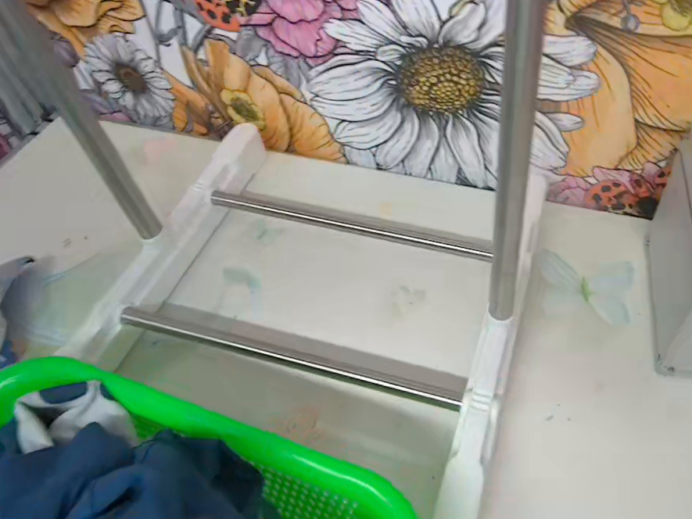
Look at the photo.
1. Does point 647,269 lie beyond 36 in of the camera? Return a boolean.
false
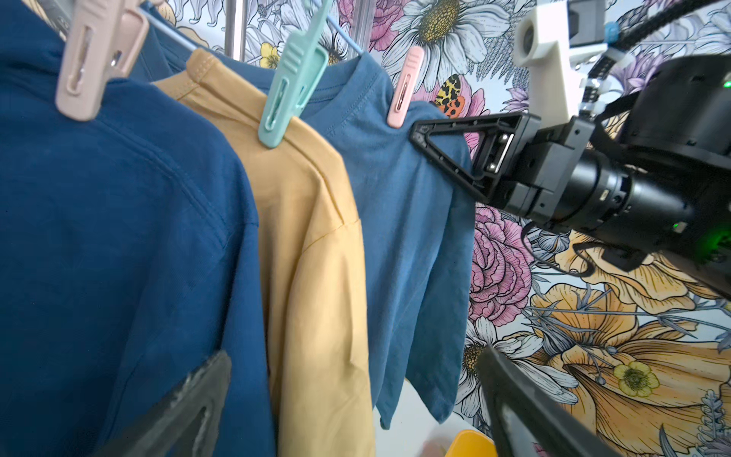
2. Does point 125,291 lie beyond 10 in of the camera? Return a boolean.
false
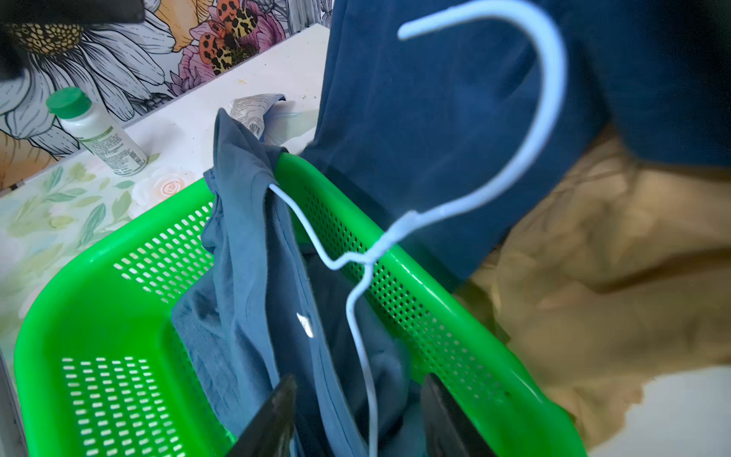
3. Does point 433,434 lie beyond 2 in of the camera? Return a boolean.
true
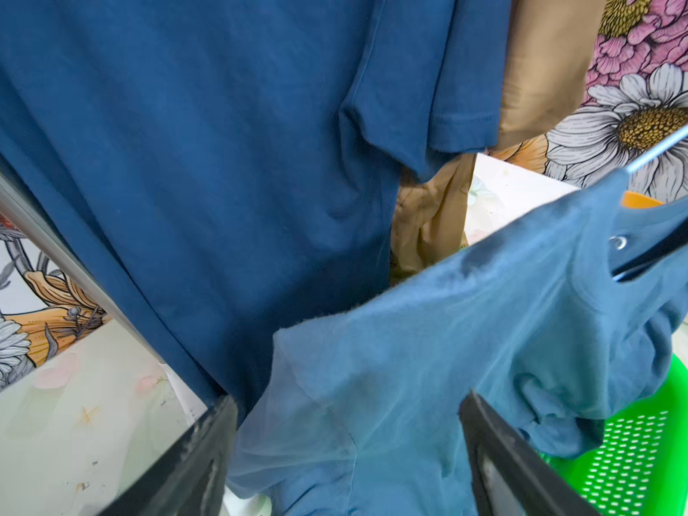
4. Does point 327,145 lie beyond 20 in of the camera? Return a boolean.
false
